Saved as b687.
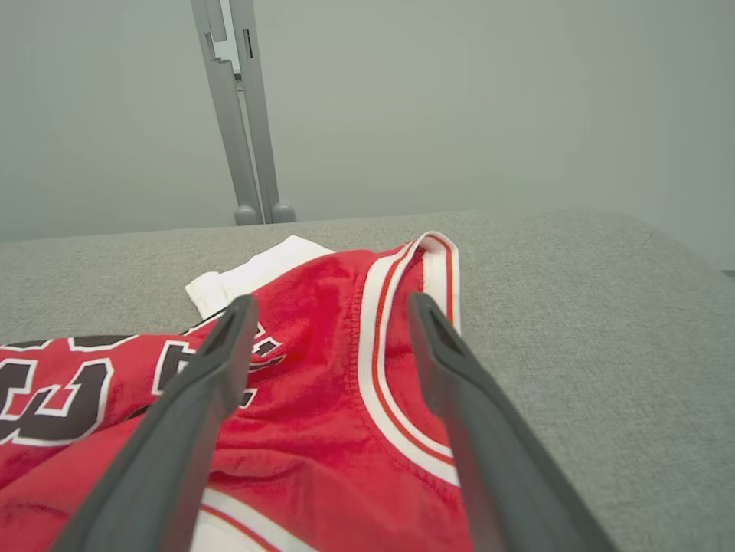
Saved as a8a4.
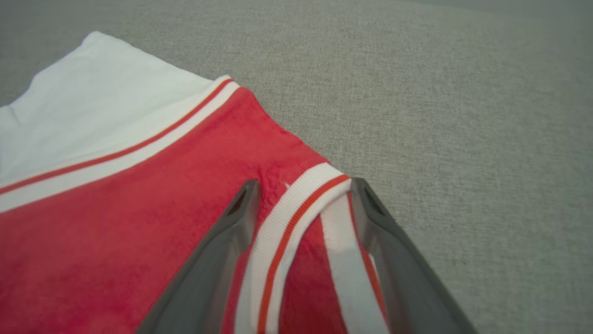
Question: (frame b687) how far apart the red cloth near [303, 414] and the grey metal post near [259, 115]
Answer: roughly 51.1 centimeters

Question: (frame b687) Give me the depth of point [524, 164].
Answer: Depth: 67.5 centimeters.

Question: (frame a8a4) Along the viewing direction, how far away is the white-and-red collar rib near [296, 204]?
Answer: It's roughly 9.7 centimeters from the lens.

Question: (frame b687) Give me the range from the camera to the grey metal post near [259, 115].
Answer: 55.9 centimeters from the camera.

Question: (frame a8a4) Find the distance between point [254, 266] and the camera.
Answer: 9.0 centimeters from the camera.

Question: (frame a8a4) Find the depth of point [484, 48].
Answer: Maybe 15.7 centimeters.

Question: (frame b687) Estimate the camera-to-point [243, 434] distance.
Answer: The depth is 16.6 centimeters.

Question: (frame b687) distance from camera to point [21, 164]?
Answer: 53.5 centimeters, roughly.

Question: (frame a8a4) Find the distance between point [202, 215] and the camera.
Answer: The depth is 9.9 centimeters.

